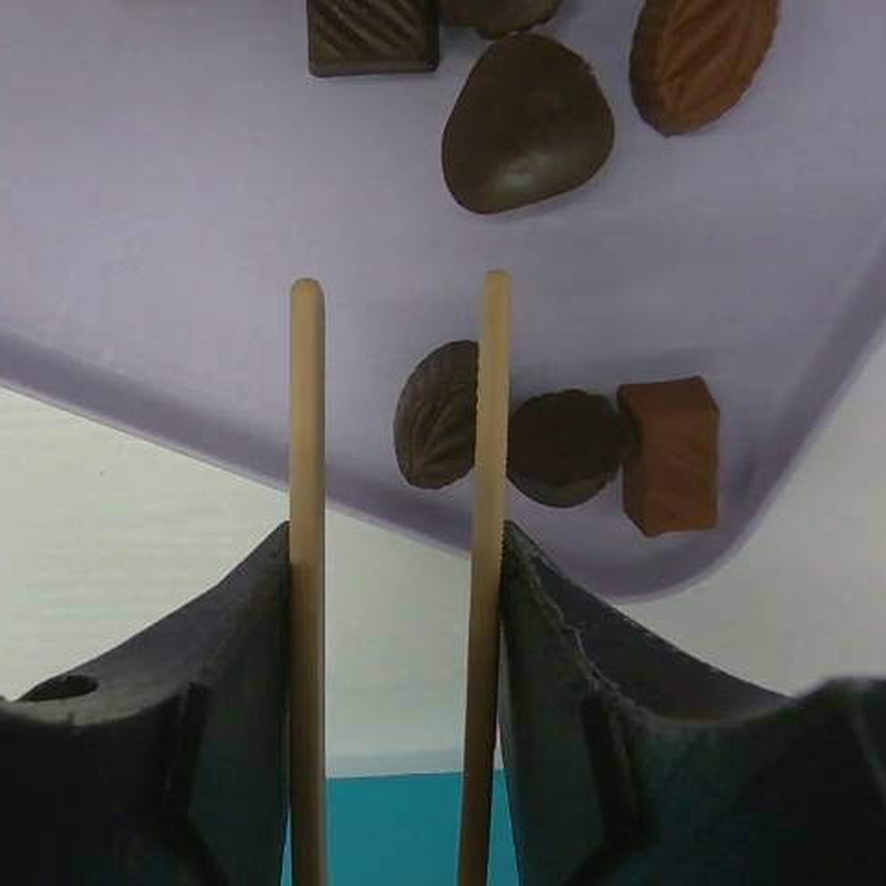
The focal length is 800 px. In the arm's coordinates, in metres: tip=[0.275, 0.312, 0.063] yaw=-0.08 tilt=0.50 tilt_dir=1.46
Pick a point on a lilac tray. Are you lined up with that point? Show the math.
Lilac tray: pixel (113, 170)
Going straight down, the gripper lands at: (396, 450)
Gap right in the picture: about -0.062 m
Gap up in the picture: about 0.062 m
Picture right, in the arm's axes = (cos(yaw), sin(yaw)) = (cos(-0.08), sin(-0.08)) = (0.997, -0.080)
Picture up, in the arm's axes = (-sin(yaw), cos(yaw)) = (0.080, 0.997)
Move = gap right * picture right + gap up * picture up = -0.062 * (0.997, -0.080) + 0.062 * (0.080, 0.997) = (-0.057, 0.067) m
Goal = tip + move = (0.275, 0.312) + (-0.057, 0.067) = (0.218, 0.379) m
Distance to move = sqrt((-0.057)^2 + 0.067^2) = 0.088 m
Lined up (within 0.02 m)? 0.088 >= 0.02, so no
